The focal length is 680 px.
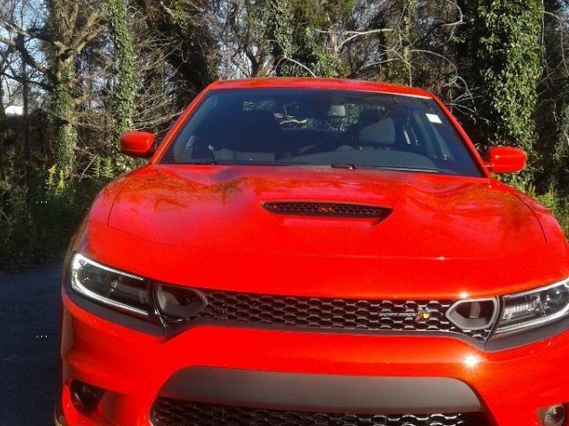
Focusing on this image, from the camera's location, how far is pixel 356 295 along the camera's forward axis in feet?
6.77

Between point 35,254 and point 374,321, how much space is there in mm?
5975

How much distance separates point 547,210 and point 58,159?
2132cm

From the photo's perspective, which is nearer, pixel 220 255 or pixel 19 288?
pixel 220 255

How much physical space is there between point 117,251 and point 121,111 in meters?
16.3

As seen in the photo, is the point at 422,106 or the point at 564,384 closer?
the point at 564,384

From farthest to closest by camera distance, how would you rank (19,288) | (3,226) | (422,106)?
(3,226) → (19,288) → (422,106)

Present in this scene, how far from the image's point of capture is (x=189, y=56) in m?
21.9

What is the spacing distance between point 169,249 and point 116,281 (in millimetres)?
217

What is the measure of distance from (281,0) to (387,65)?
3504mm

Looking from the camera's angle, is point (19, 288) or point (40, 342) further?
point (19, 288)

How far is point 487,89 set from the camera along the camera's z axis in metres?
13.8

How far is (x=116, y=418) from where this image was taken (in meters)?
2.18

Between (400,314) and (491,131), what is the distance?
12.7m

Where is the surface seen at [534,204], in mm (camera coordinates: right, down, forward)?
(1079, -37, 2919)

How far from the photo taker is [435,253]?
87.1 inches

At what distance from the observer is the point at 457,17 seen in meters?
17.7

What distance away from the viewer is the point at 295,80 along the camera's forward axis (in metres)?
4.09

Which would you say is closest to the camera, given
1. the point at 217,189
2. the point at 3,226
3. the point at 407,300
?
the point at 407,300

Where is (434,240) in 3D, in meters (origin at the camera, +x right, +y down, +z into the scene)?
(0.51, 0.09, 2.29)

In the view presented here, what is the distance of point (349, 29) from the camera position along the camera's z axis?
71.8 feet

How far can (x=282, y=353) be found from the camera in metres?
2.02

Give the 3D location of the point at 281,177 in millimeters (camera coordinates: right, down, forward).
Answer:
(-11, -152, 2902)
